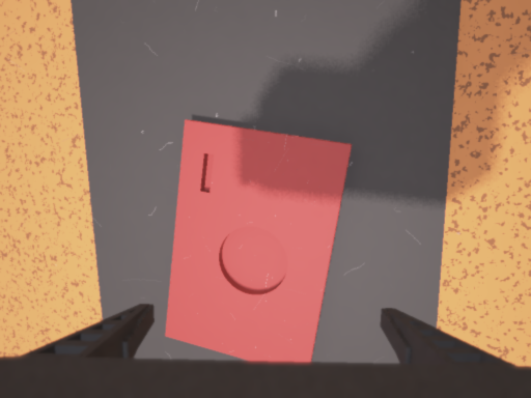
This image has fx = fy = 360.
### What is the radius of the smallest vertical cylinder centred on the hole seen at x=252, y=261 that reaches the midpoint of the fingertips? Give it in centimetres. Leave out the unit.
4.7

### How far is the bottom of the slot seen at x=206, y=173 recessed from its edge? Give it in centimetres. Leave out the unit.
0.8

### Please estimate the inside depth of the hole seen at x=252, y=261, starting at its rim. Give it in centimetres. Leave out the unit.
0.8

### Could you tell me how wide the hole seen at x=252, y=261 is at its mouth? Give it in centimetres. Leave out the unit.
5.5

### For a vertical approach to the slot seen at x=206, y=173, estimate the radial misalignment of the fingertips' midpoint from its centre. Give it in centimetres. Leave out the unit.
8.7

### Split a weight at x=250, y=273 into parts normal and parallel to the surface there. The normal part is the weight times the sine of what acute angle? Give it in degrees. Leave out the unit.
90

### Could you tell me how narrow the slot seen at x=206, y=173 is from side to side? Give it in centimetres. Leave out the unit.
0.8

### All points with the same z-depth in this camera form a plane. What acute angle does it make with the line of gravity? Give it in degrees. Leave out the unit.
73

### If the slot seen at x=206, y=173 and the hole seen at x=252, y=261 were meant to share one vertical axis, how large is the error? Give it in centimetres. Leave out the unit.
7.5

